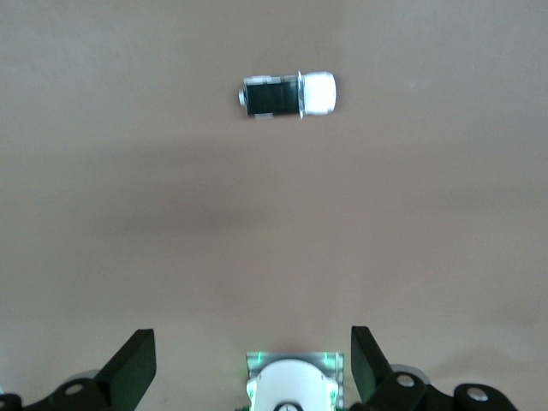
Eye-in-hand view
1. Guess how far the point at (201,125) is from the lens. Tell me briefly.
Depth: 49.8 centimeters.
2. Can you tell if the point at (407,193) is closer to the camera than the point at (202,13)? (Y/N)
N.
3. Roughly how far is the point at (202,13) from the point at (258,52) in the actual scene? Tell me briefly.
Roughly 8.8 centimeters in a straight line.
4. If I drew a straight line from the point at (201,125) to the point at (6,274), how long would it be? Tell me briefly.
Around 49.5 centimeters, point to point.
